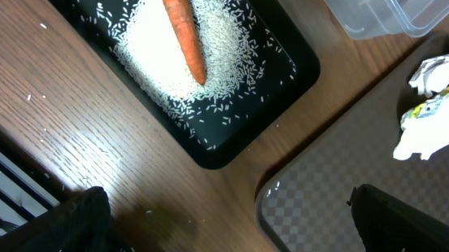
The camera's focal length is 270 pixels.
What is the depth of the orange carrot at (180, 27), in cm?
29.5
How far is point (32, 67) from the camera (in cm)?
27.6
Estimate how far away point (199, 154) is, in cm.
32.1
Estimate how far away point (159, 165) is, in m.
0.314
